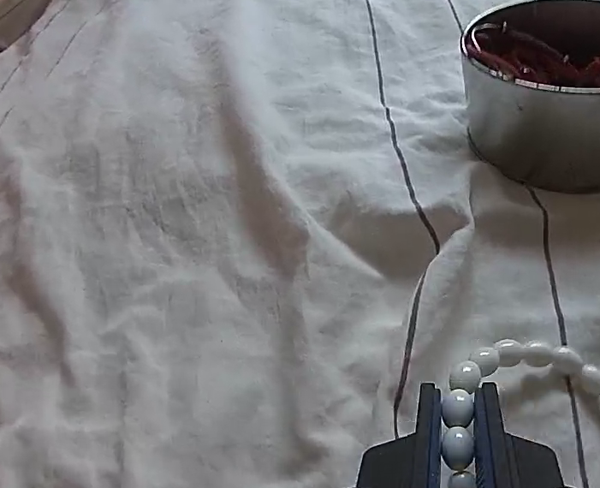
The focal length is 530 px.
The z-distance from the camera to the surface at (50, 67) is 36 centimeters.
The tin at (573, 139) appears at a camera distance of 18 centimeters.
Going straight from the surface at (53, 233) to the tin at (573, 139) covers 22 centimeters.
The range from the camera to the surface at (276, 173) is 20 centimeters.
